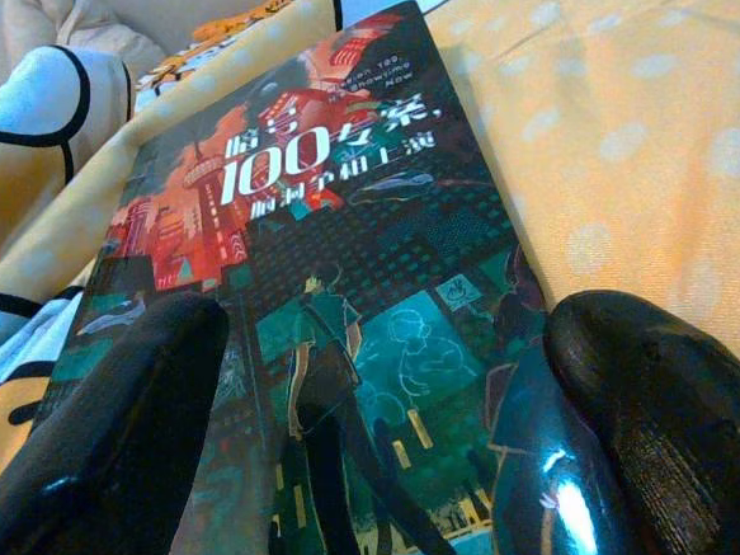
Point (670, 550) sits 0.070 m from the camera.
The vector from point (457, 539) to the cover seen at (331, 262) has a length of 0.072 m.
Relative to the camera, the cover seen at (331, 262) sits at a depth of 0.134 m.
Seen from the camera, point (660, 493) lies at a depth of 0.072 m.
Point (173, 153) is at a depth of 0.224 m.
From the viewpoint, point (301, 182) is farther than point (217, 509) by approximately 0.062 m.
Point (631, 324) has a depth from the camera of 0.081 m.
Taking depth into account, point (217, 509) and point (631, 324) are 0.085 m apart.
